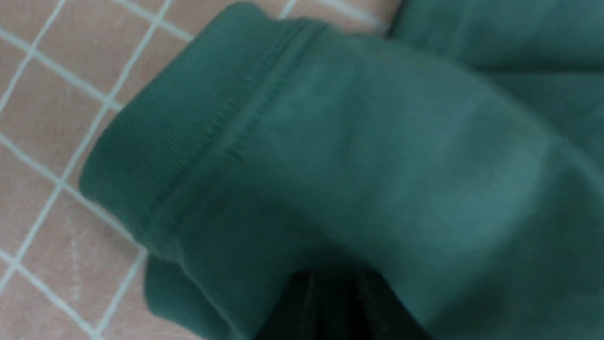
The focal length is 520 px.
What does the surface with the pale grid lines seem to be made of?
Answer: It seems to be made of tiles with pale grout between them.
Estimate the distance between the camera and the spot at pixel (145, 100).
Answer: 13.6 cm
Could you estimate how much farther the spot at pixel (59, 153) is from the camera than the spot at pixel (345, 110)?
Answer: 9.9 cm
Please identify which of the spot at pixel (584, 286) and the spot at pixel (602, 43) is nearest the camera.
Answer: the spot at pixel (584, 286)
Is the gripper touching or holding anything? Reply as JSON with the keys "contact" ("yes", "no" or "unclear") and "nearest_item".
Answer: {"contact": "unclear", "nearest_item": "green cloth"}
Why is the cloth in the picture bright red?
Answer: It isn't red; it's dark green or teal.
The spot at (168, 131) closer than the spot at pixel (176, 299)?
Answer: yes
